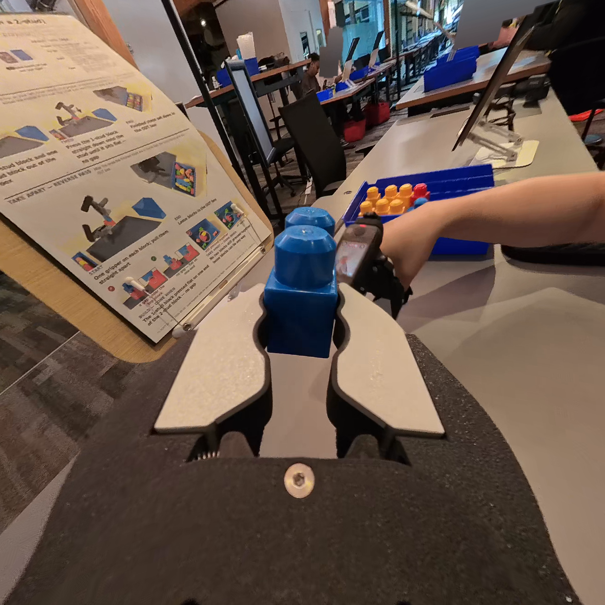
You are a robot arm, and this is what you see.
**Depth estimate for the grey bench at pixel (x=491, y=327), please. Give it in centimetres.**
38.1 cm.

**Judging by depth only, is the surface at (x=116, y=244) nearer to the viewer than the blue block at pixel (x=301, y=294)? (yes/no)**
No.

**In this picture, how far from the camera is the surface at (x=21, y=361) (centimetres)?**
212.4 cm.

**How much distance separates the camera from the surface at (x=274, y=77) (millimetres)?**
2305 mm.

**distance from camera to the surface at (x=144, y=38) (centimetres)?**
385.1 cm.

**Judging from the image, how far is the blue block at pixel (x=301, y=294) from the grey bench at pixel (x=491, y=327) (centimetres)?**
39.5 cm.

